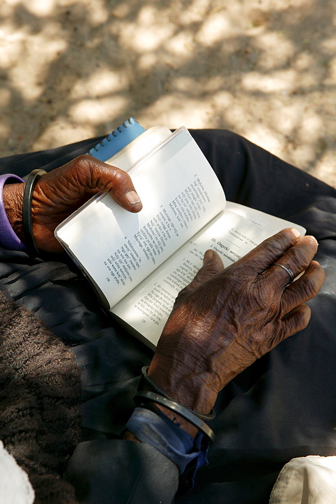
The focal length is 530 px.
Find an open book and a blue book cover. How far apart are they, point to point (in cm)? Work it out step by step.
Open book: pixel (160, 232), depth ≈ 43.1 cm
Blue book cover: pixel (117, 140), depth ≈ 48.9 cm
Difference across the image ≈ 9.6 cm
Depth difference = 48.9 - 43.1 = 5.8 cm
Straight-line distance = √(difference across the image² + depth difference²) = √(9.6² + 5.8²) = 11.2 cm
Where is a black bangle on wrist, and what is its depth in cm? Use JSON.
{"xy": [28, 212], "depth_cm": 43.3}
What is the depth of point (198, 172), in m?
0.44
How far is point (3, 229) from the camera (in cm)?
42.8
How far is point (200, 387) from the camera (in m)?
0.37
